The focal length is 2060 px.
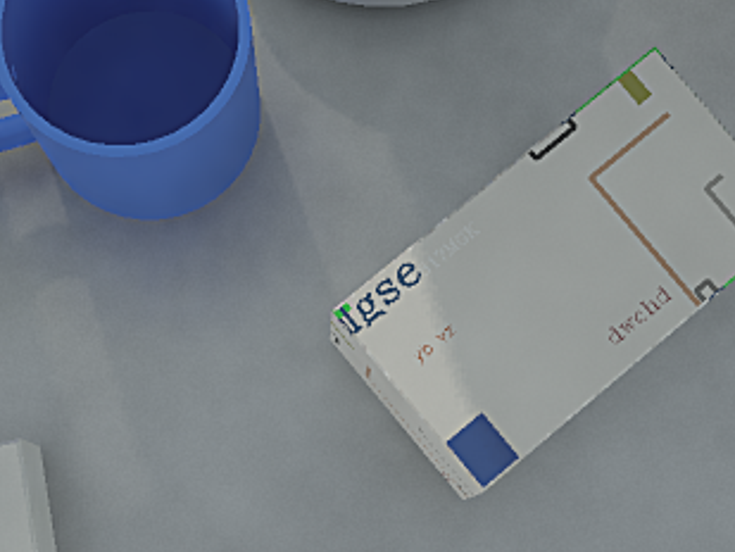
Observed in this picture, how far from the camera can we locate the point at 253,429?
2.087 ft

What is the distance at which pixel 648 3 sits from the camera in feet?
2.158

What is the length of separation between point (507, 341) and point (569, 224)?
3.7cm

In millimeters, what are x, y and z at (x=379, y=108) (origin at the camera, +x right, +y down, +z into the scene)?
(4, -53, 651)

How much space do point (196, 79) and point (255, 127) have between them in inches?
1.16

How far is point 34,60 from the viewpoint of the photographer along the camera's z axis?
1.992 feet

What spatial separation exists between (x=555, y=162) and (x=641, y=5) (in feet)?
0.350

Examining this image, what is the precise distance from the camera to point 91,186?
1.973ft

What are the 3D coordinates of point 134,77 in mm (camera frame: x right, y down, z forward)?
(-73, -62, 646)

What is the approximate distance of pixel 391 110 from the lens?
0.651m

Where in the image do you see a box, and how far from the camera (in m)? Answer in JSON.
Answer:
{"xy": [560, 274], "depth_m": 0.569}

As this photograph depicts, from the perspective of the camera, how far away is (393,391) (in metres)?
0.577

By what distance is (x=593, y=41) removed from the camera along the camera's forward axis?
65.6 centimetres

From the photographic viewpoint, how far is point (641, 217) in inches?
22.51

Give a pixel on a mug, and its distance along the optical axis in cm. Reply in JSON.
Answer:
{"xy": [110, 65], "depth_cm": 64.6}
